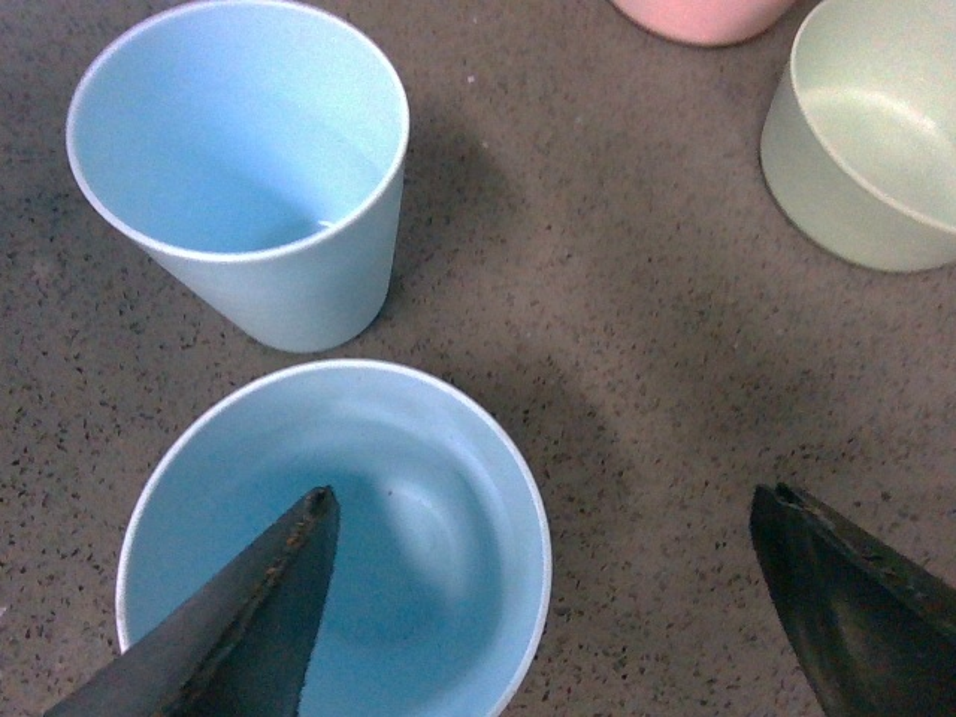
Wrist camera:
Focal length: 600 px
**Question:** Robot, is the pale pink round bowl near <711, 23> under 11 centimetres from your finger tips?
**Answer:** Nope.

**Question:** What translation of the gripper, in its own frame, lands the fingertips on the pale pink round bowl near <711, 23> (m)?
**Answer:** 0.094 right / 0.070 up / 0.226 forward

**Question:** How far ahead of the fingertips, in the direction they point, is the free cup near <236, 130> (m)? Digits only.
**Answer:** 0.110

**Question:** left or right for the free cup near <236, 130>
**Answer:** left

